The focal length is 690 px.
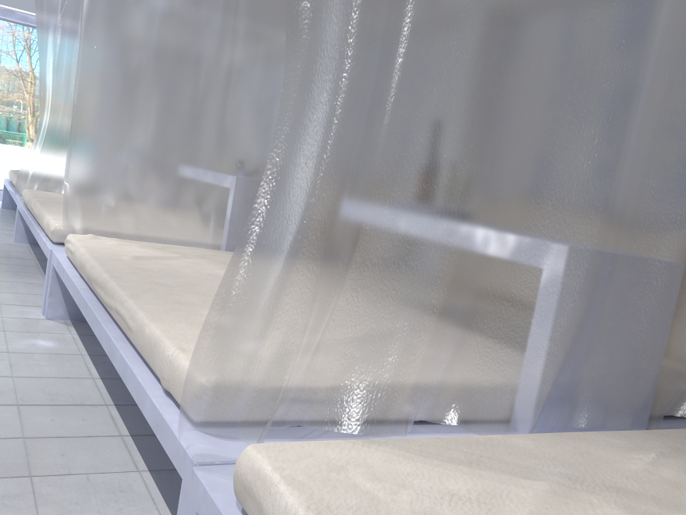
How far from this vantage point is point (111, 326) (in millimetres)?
1918

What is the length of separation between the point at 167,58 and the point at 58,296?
45.8 inches

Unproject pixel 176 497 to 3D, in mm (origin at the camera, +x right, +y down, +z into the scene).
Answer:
(-394, 569, 1632)

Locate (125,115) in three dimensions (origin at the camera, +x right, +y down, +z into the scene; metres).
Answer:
(-0.97, -0.63, 3.10)

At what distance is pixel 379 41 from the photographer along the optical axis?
1.16 m

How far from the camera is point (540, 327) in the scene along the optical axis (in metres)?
1.43

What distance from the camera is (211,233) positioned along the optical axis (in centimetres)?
334

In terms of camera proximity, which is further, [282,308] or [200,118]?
[200,118]

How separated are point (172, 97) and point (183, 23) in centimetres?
33

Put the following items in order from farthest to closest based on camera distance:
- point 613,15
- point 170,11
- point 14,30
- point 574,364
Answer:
point 14,30 > point 170,11 > point 574,364 > point 613,15

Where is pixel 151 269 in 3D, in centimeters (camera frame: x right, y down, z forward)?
(-65, 4, 237)

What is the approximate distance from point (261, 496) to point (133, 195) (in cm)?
249

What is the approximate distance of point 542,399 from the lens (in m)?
1.44

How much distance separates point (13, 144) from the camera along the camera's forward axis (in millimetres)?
8999

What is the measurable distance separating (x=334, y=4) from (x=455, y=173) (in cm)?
36

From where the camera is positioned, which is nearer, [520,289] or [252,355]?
[252,355]

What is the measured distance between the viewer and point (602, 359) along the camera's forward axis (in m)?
1.60

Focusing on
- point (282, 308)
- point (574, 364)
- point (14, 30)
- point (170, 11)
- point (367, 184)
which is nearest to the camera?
point (282, 308)

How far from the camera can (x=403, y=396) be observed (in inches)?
49.3

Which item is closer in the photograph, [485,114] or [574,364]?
[485,114]

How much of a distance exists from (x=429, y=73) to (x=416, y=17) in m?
0.10

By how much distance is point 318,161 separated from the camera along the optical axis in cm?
112

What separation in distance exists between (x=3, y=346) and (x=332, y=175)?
6.38 feet
